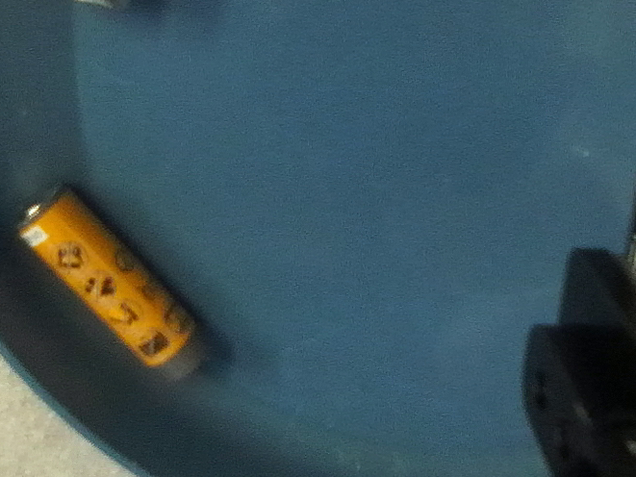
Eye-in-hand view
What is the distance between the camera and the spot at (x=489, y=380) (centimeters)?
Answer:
Approximately 24.0cm
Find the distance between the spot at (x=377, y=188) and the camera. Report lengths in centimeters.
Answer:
Approximately 21.8cm
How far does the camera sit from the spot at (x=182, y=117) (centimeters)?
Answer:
Approximately 20.8cm
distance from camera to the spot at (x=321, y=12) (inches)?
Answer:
Approximately 8.0in
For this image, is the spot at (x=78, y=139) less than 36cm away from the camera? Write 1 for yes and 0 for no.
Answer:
1
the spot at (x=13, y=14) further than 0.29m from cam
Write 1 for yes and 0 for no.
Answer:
0
